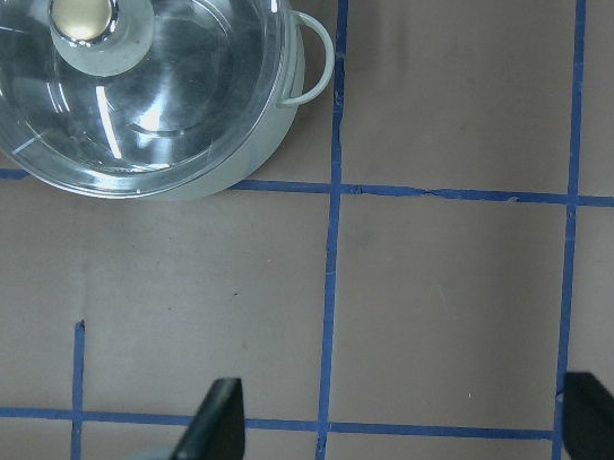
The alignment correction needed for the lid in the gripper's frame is 15.7 centimetres to the left and 14.4 centimetres up.
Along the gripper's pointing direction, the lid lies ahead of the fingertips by 20.2 centimetres.
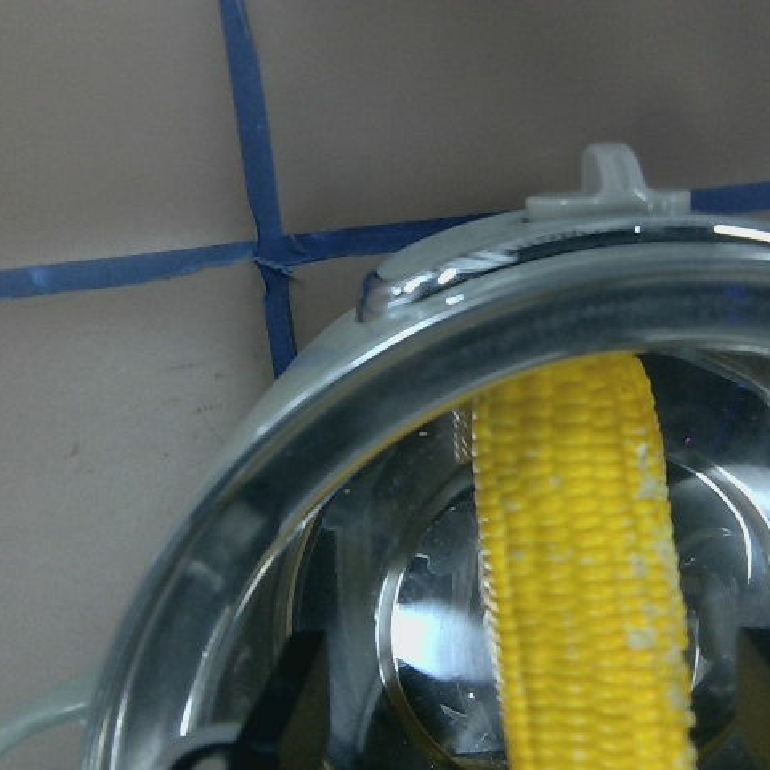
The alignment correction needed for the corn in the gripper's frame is 1.6 centimetres to the right and 0.6 centimetres up.
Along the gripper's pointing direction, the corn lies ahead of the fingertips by 3.1 centimetres.
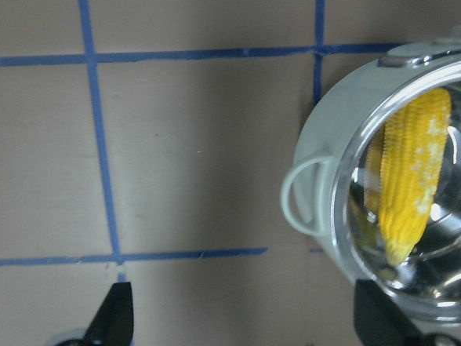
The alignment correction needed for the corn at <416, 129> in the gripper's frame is 17.7 centimetres to the right and 6.4 centimetres up.
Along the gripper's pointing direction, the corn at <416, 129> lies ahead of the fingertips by 18.9 centimetres.
